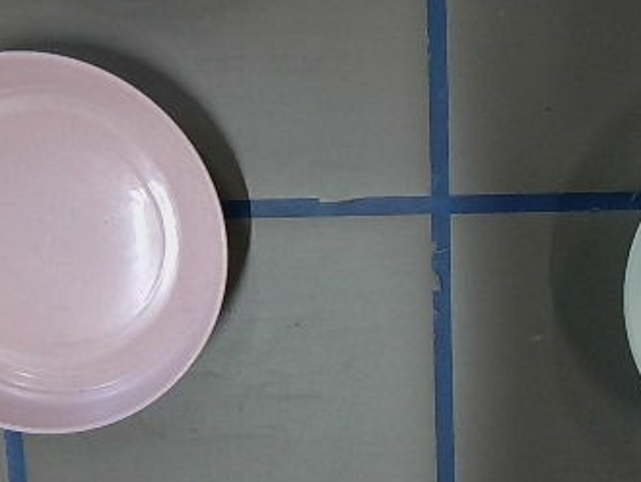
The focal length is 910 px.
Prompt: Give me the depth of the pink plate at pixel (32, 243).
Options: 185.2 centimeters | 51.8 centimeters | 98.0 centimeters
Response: 51.8 centimeters

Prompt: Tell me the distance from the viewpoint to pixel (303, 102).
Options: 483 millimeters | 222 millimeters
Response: 483 millimeters

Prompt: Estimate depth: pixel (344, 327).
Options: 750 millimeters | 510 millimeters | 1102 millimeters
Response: 510 millimeters

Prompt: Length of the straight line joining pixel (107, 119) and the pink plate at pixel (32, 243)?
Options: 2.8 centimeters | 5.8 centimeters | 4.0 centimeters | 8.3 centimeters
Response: 8.3 centimeters

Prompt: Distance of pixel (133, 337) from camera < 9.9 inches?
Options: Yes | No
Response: No

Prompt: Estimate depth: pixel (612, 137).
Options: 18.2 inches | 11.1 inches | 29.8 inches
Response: 18.2 inches

